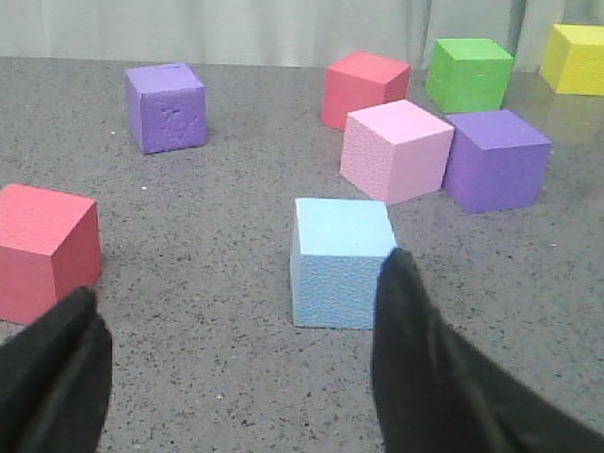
The range from the camera to the point at (215, 402) is 36.6cm.
The range from the camera to the point at (72, 312) is 9.8cm.
The range from the camera to the point at (457, 414) is 8.8cm.
The range from the camera to the point at (479, 14) is 74.9cm.
The range from the camera to the point at (334, 169) is 58.4cm.
The range from the camera to the point at (481, 225) is 52.9cm.
